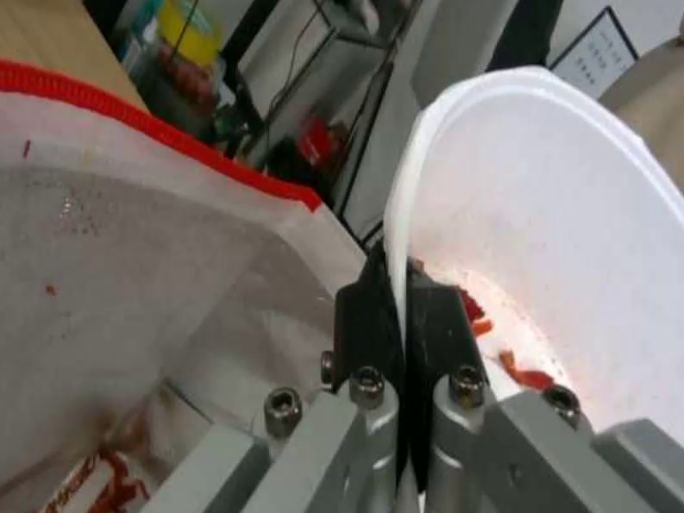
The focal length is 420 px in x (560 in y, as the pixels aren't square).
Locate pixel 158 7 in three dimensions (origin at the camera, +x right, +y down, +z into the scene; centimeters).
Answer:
(-37.1, -37.9, 86.7)

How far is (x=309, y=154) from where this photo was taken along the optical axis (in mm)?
2319

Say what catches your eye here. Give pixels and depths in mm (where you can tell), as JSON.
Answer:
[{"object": "takeout bag", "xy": [111, 250]}, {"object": "wide white bowl", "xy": [594, 250], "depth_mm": 199}]

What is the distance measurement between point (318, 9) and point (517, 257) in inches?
57.93

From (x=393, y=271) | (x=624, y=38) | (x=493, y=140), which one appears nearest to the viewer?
(x=393, y=271)

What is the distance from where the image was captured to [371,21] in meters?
1.92

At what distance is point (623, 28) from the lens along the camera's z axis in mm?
1803

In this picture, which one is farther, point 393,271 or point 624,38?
point 624,38

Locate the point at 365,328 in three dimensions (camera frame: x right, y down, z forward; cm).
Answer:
(0.6, 1.4, 10.7)

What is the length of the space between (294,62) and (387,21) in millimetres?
747

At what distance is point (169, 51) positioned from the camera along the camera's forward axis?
34.30 inches

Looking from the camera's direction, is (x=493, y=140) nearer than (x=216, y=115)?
Yes

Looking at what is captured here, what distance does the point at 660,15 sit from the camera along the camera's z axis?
1774mm

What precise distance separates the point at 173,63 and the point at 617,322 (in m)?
0.89

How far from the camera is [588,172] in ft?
0.61

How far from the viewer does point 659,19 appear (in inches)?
69.98

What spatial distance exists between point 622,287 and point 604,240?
0.02 metres

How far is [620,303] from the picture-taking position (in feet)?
0.66
